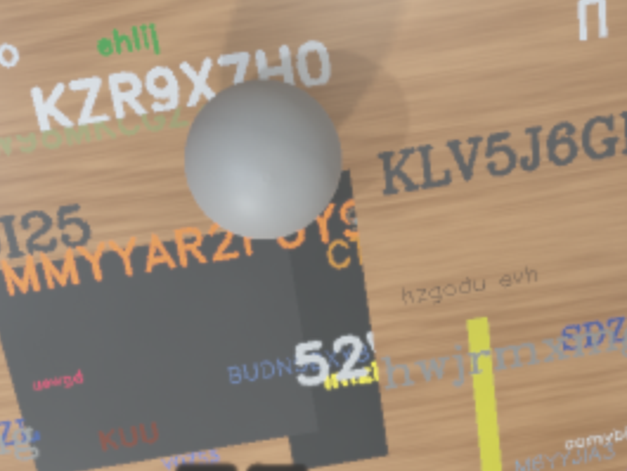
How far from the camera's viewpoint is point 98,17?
0.30 metres

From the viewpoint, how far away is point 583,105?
320mm

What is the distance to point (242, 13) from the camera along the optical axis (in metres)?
0.30

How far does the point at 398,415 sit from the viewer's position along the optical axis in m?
0.34

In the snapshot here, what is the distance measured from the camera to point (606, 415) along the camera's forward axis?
0.35 metres

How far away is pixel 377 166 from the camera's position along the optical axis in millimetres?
320

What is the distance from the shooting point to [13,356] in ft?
1.07

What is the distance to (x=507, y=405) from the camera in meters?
0.34

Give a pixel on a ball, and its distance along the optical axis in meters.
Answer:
(263, 159), 0.273 meters
